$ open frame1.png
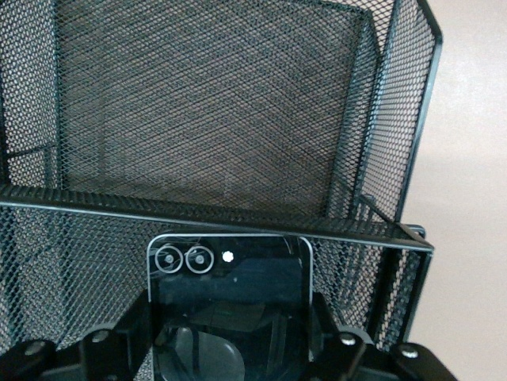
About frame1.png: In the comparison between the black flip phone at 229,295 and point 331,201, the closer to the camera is the black flip phone at 229,295.
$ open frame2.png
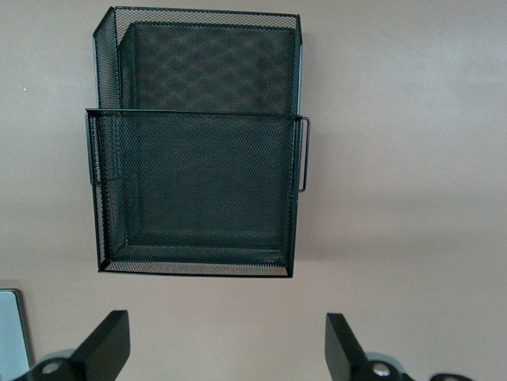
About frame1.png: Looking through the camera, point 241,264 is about 140 mm away.
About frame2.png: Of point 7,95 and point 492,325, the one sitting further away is point 492,325.
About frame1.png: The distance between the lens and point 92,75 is 247 mm.
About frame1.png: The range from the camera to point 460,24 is 246 mm.
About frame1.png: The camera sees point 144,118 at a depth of 257 mm.
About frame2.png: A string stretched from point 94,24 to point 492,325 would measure 840 mm.
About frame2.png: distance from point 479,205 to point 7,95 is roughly 782 mm
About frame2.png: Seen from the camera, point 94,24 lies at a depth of 501 mm.
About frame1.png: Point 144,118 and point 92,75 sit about 52 mm from each other.
